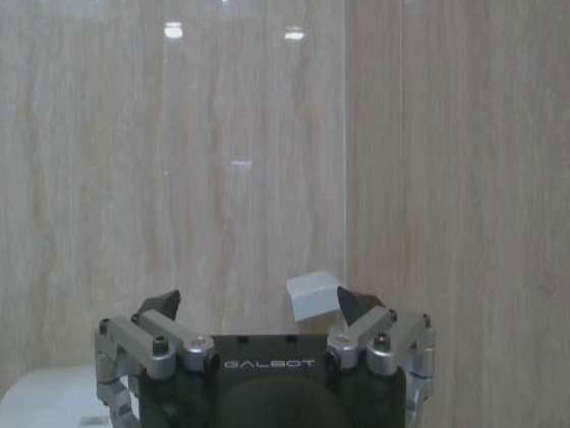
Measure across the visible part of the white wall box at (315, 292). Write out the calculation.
Actual span ~ 8.3 cm
Opposite edges: (311, 273), (320, 315)
Apparent span = sqrt((320 - 311)**2 + (315 - 273)**2) = 43 px
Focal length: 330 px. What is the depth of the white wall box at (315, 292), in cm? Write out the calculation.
Depth = focal length * actual span / apparent span = 330 * 8.3 / 43 = 63.7 cm
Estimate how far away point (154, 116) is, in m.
0.741
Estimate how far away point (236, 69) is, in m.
0.750
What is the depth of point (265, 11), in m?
0.752
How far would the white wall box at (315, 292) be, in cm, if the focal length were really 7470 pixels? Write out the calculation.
Depth = focal length * actual span / apparent span = 7470 * 8.3 / 43 = 1441.9 cm
